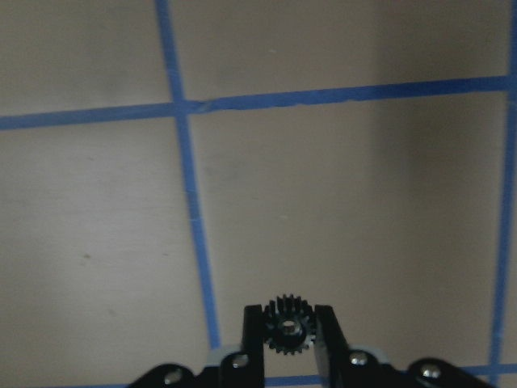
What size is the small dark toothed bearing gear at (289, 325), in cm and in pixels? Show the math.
True size ≈ 2.1 cm
Edge pixels: (288, 297), (291, 353)
Apparent size = √((291 - 288)² + (353 - 297)²) = 56 px
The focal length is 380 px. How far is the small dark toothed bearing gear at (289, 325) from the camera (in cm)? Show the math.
Distance = focal length × true size / apparent size = 380 × 2.1 / 56 = 14.2 cm
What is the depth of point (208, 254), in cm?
29.6
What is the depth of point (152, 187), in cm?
28.4
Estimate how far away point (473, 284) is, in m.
0.295
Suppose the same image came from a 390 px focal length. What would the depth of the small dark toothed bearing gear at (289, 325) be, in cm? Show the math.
Distance = focal length × true size / apparent size = 390 × 2.1 / 56 = 14.6 cm
